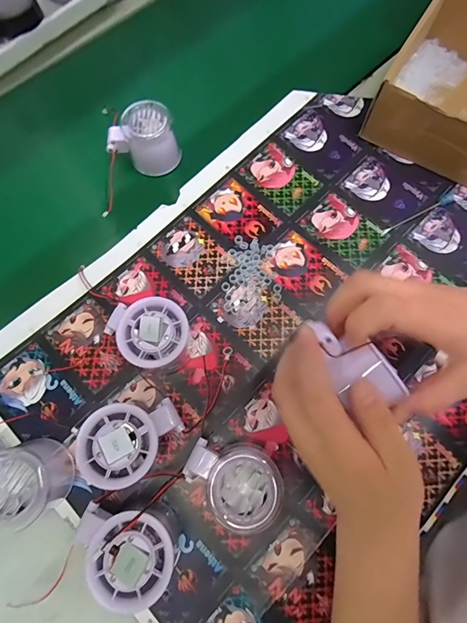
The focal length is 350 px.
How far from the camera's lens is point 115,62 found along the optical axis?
0.641m

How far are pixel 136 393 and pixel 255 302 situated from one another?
0.144 m

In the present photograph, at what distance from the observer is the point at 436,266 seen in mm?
359

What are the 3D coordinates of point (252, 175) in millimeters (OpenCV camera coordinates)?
(21, -153, 397)

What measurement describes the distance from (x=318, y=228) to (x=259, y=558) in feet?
1.028

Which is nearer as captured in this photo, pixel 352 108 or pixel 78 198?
pixel 352 108

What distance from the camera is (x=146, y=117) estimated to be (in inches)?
15.08

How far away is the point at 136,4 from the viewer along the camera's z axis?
499 mm

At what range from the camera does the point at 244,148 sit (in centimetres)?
40.1

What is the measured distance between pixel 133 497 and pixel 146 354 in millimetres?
123

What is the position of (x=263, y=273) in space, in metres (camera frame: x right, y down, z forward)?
(0.031, -0.039, 0.360)

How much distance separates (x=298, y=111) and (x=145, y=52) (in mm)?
405

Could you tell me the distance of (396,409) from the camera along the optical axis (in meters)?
0.233

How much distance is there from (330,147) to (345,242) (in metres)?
0.123

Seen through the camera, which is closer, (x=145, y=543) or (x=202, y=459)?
(x=145, y=543)

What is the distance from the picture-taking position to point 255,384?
32.9 cm

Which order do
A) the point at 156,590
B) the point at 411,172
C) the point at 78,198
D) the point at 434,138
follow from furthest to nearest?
the point at 78,198
the point at 411,172
the point at 434,138
the point at 156,590

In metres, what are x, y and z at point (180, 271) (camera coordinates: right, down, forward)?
(-0.055, -0.042, 0.365)

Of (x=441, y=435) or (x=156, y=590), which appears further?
(x=441, y=435)

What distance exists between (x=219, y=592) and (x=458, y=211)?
0.428 m

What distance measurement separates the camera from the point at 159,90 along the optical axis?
0.691 m

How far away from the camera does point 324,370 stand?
220 millimetres

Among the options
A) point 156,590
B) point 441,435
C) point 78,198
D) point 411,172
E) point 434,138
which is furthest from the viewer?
point 78,198
